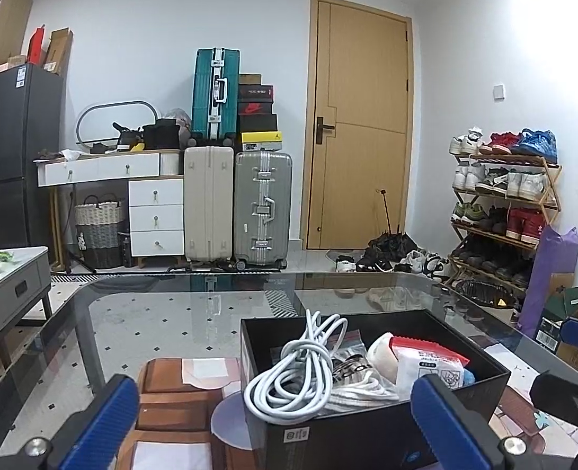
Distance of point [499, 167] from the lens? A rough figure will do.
The depth is 156 cm.
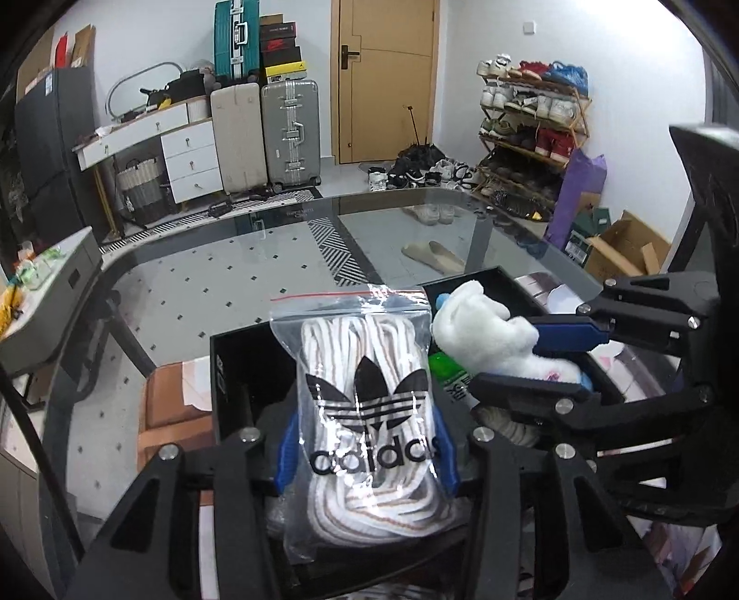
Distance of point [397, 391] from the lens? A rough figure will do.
The depth is 10 cm.
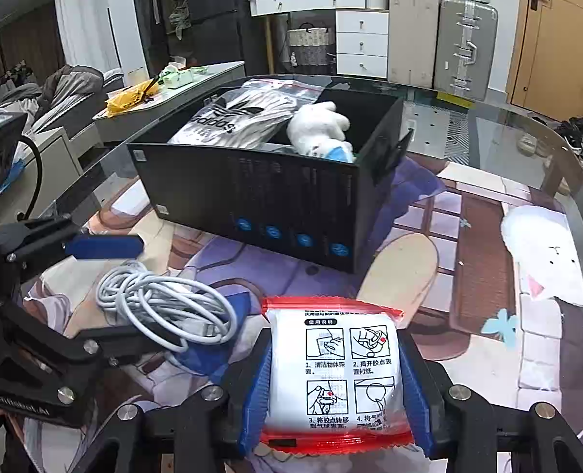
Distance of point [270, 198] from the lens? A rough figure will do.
The depth is 16 cm.
